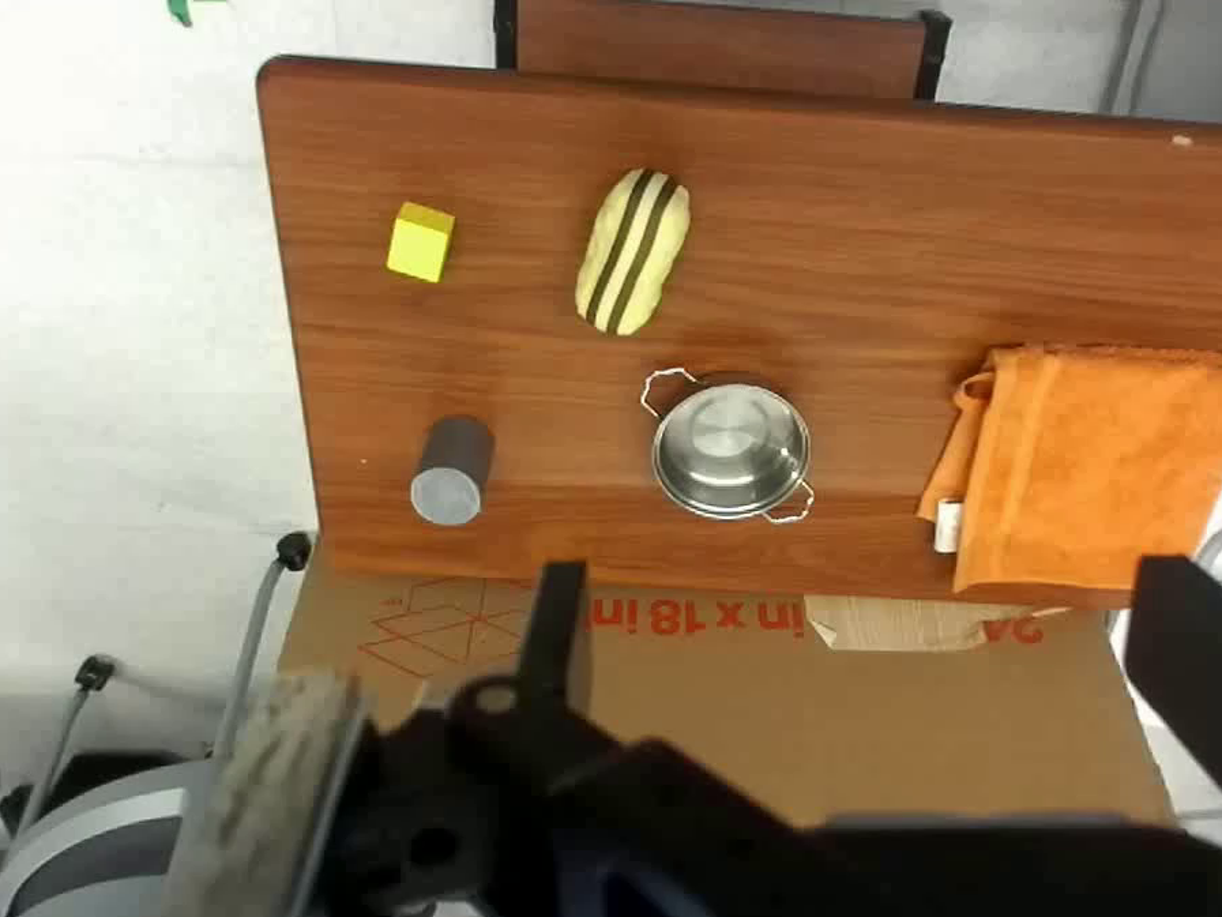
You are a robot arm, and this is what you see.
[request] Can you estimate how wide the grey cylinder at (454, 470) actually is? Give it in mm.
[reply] roughly 42 mm
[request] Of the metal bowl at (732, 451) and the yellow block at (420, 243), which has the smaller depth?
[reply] the yellow block
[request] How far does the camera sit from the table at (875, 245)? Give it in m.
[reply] roughly 0.583 m
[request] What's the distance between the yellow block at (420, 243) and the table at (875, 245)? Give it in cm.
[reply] roughly 25.9 cm
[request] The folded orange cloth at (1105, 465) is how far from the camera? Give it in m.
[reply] roughly 0.615 m
